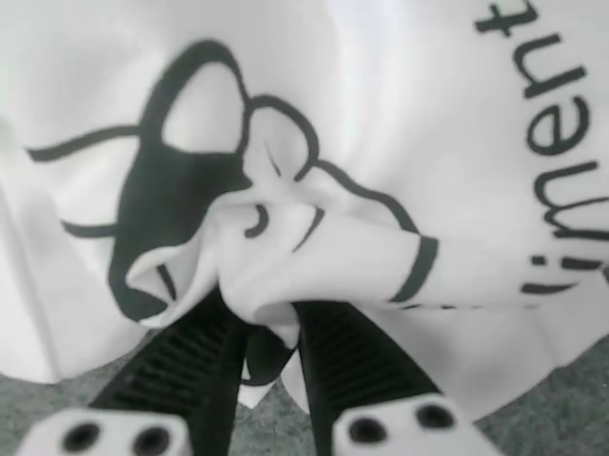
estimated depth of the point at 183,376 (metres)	0.087
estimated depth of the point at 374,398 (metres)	0.083
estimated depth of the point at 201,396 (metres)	0.083
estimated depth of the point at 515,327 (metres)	0.126
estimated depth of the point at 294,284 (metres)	0.108
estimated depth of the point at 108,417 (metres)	0.074
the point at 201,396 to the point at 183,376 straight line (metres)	0.007
